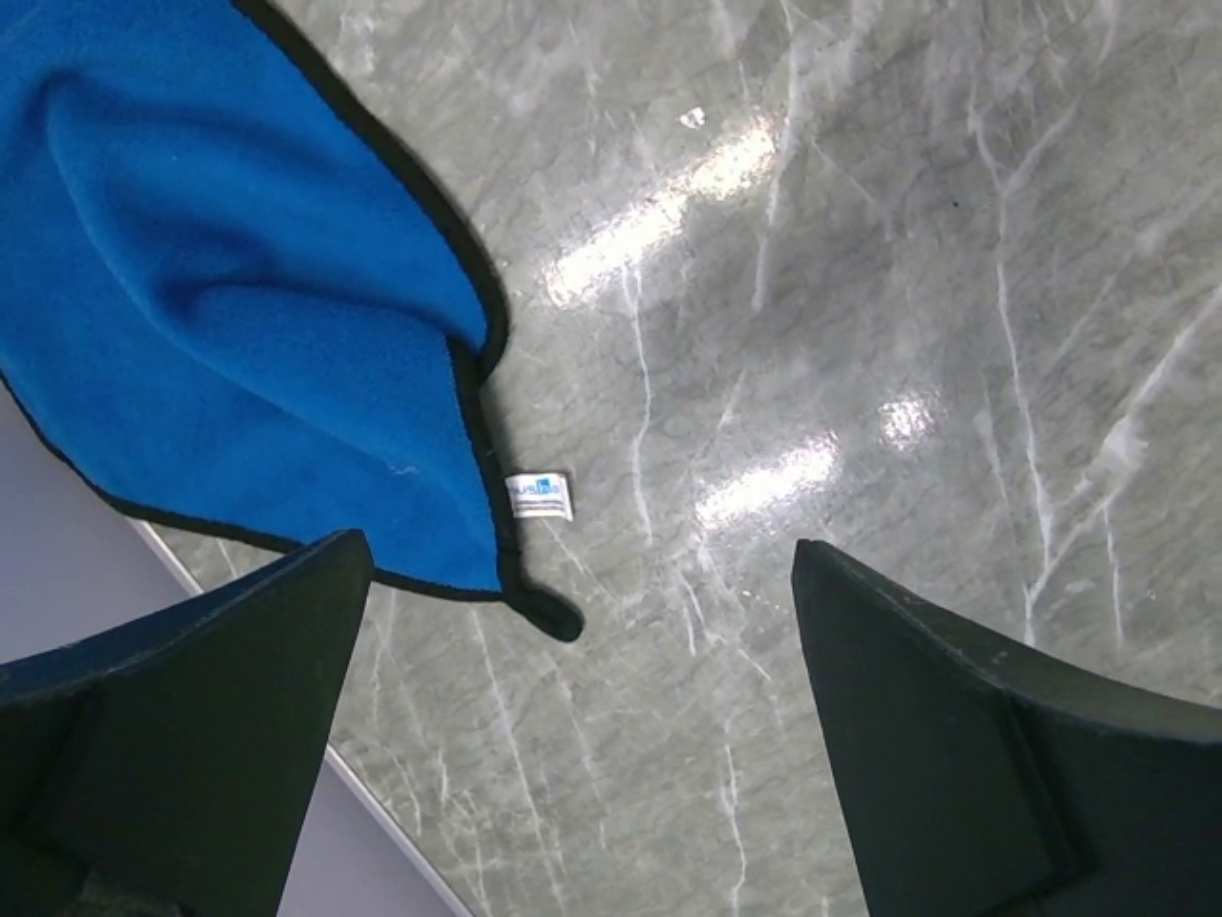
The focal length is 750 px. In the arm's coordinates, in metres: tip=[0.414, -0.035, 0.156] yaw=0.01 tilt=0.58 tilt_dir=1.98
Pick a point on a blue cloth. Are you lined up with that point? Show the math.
Blue cloth: pixel (252, 314)
Spot straight below the gripper: (691, 385)
Error right in the image ≈ -0.158 m
Error up in the image ≈ 0.025 m
Image right, in the arm's axes = (cos(yaw), sin(yaw)) = (cos(0.01), sin(0.01)) = (1.000, 0.010)
Image up, in the arm's axes = (-sin(yaw), cos(yaw)) = (-0.010, 1.000)
Move = error right × image right + error up × image up = -0.158 × (1.000, 0.010) + 0.025 × (-0.010, 1.000) = (-0.158, 0.023) m
Target = tip + move = (0.414, -0.035) + (-0.158, 0.023) = (0.256, -0.012) m
Length of the move = √((-0.158)² + 0.023²) = 0.160 m
Lined up (within 0.02 m)? 0.160 ≥ 0.02, so no
